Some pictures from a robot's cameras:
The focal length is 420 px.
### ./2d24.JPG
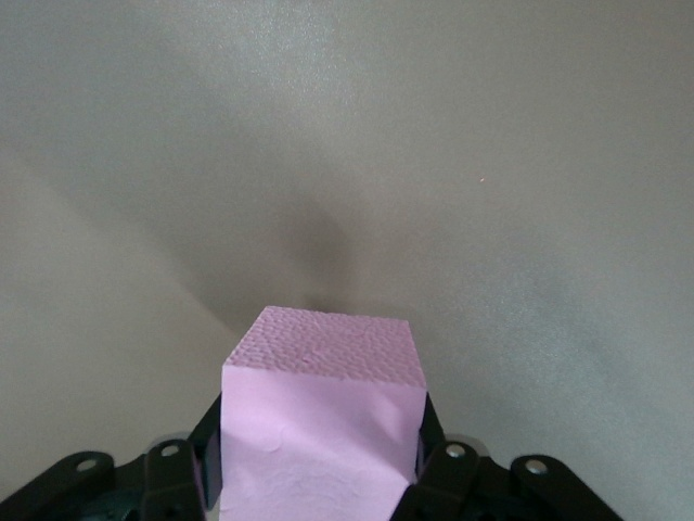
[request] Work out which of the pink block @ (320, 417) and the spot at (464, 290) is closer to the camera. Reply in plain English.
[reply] Looks like the pink block @ (320, 417).
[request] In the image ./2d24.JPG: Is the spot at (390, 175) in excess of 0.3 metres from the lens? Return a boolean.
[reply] false
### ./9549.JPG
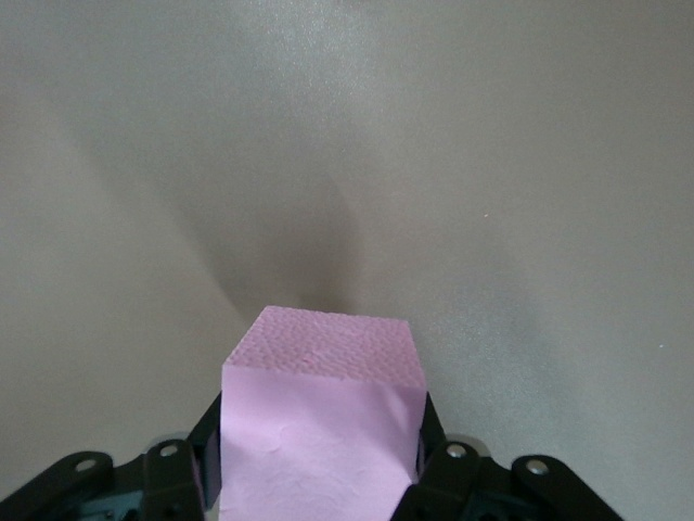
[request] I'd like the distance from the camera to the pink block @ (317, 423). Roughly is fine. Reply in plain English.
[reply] Depth: 0.12 metres.
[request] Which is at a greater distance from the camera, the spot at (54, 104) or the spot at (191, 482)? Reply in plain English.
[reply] Farther: the spot at (54, 104)
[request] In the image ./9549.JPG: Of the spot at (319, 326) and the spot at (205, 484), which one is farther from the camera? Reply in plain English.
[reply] The more distant is the spot at (319, 326).
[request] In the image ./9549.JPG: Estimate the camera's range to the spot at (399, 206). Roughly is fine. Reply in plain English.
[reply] Looks like 0.23 metres.
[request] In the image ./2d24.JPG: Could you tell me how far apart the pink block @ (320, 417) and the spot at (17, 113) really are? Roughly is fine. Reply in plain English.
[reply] About 0.22 metres apart.
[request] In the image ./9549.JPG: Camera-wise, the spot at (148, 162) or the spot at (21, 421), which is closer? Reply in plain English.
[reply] Pretty sure it's the spot at (148, 162).
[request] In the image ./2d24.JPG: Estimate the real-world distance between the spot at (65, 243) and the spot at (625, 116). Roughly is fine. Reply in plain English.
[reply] Looks like 0.30 metres.
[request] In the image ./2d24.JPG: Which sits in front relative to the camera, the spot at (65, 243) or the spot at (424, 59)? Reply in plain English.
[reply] The spot at (424, 59) is in front.
